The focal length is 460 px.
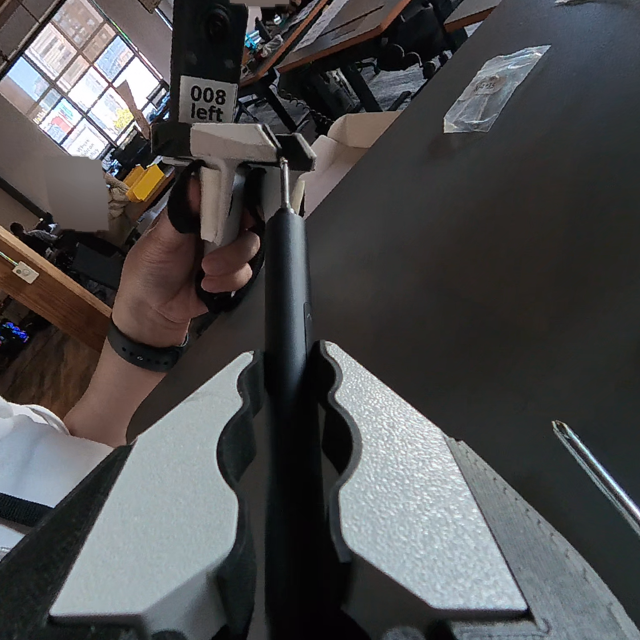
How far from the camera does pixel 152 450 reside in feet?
0.286

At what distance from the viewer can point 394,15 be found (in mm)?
2252

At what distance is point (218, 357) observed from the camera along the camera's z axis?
1.013 feet

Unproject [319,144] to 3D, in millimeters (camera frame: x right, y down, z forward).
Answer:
(-11, -517, 1516)

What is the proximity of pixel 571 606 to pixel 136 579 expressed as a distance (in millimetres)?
62

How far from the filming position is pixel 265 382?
5.48 inches

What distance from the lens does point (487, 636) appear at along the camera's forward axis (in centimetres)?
5.6

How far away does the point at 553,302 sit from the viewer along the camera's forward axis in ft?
0.567

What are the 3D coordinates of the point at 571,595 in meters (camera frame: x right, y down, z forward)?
(0.036, 0.040, 0.063)

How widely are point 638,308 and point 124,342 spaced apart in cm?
31.7

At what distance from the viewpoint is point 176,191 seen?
279 mm

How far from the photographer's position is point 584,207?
195 millimetres

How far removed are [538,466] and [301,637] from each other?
0.084m

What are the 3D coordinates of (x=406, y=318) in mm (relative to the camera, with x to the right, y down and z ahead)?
(38, 2, 216)

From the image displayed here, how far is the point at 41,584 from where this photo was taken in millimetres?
59
